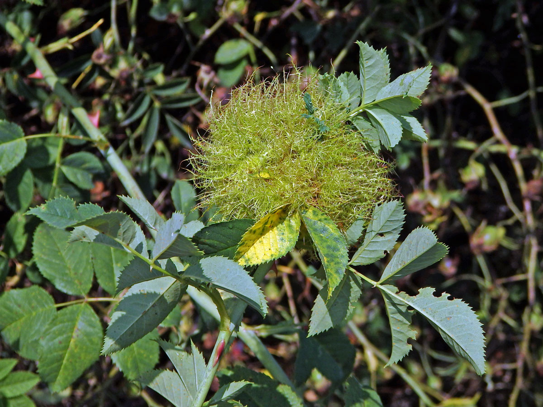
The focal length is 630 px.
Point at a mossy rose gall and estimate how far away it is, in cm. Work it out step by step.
Pixel: (286, 155)
Edges: (200, 139), (390, 181)
Span in the image = √((390 − 200)² + (181 − 139)²) = 195 px
Real span ≈ 5.6 cm
Depth = focal length × real span ÷ span in the image = 630 × 5.6 ÷ 195 = 18.1 cm
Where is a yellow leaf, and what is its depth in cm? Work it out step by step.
Pixel: (269, 238)
Edges: (238, 262), (297, 214)
Span in the image = √((297 − 238)² + (262 − 214)²) = 76 px
Real span ≈ 2.1 cm
Depth = focal length × real span ÷ span in the image = 630 × 2.1 ÷ 76 = 17.4 cm
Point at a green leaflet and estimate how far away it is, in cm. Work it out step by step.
Pixel: (449, 322)
Edges: (378, 285), (483, 352)
Span in the image = √((483 − 378)² + (352 − 285)²) = 125 px
Real span ≈ 3.5 cm
Depth = focal length × real span ÷ span in the image = 630 × 3.5 ÷ 125 = 17.6 cm
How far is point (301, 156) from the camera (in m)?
0.176
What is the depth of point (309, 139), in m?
0.177
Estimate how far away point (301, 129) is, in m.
0.179
